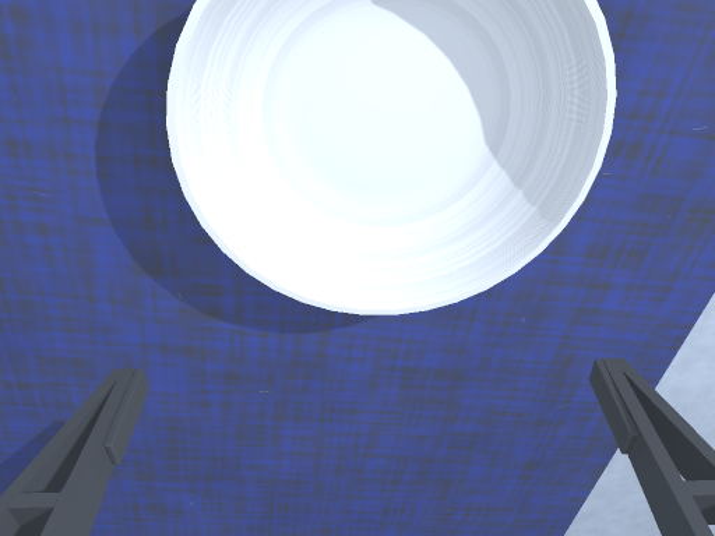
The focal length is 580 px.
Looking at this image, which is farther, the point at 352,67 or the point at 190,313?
the point at 190,313

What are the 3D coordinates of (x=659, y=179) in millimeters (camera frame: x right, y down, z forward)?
(133, -39, 253)

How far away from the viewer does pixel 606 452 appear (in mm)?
367

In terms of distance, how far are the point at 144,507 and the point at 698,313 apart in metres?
0.351

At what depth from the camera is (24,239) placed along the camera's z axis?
0.833ft

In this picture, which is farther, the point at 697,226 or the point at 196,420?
the point at 196,420

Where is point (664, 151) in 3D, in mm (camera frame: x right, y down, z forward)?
(130, -50, 245)

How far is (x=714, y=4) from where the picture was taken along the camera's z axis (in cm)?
21.2

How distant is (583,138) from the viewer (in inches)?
8.41

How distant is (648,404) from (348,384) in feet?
0.752

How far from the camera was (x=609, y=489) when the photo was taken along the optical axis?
74.41 inches

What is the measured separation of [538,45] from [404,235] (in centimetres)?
9.2

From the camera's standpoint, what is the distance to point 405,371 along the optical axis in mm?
315

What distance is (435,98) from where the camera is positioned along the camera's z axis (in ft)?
0.730

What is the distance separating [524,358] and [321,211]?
0.476ft

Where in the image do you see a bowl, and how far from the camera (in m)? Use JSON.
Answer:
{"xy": [388, 140], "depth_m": 0.232}

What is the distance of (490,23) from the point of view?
204 millimetres

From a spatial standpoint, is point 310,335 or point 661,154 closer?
point 661,154
